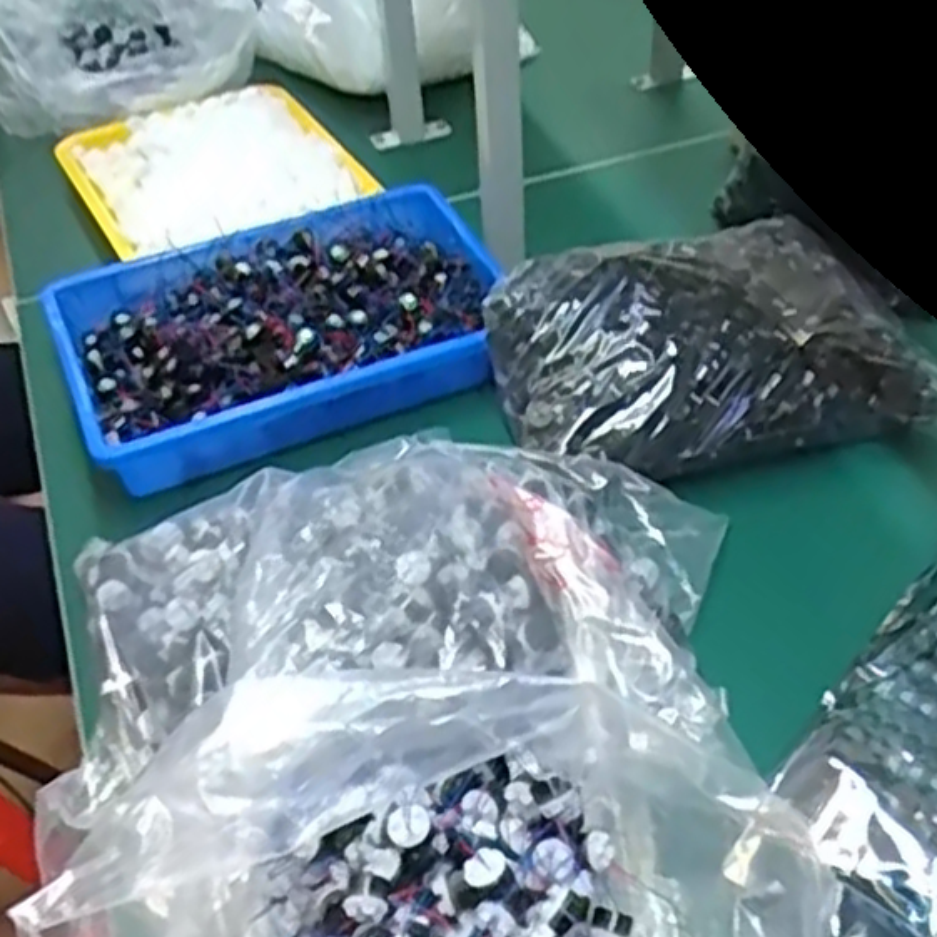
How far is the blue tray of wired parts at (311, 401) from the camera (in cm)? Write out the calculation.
Endpoints: (72, 396), (499, 267)
True size ≈ 38.7 cm
Apparent size = √((499 - 72)² + (396 - 267)²) = 446 px
Focal length ≈ 1040 px
Distance = focal length × true size / apparent size = 1040 × 38.7 / 446 = 90.2 cm
